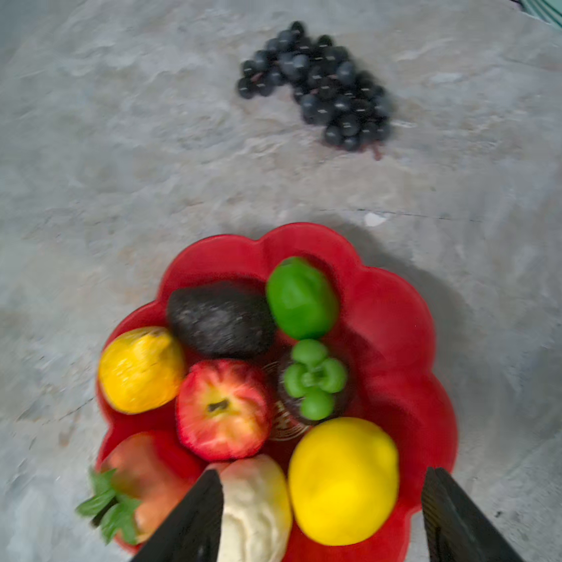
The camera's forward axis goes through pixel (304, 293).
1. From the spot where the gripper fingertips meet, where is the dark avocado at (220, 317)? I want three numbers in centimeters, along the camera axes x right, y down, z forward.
(-7.1, -3.5, 14.6)
